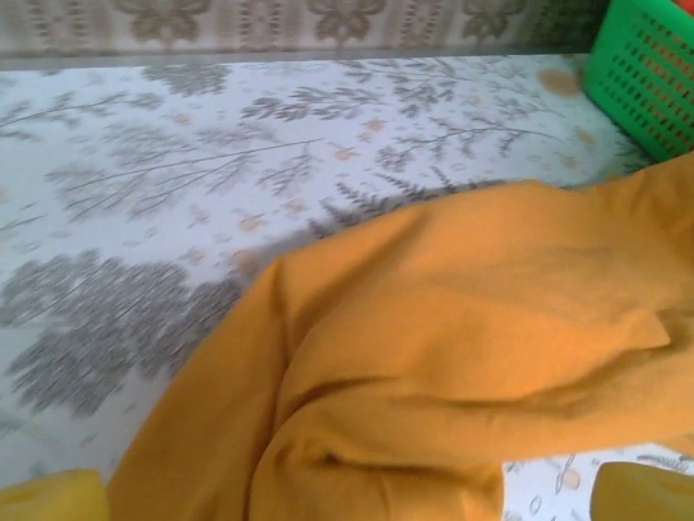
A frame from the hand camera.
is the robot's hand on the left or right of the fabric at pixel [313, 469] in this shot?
right

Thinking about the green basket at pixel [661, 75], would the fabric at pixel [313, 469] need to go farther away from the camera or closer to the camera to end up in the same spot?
farther

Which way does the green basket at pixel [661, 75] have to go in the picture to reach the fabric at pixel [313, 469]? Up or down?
down

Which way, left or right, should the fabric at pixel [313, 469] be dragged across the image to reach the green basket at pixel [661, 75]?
right

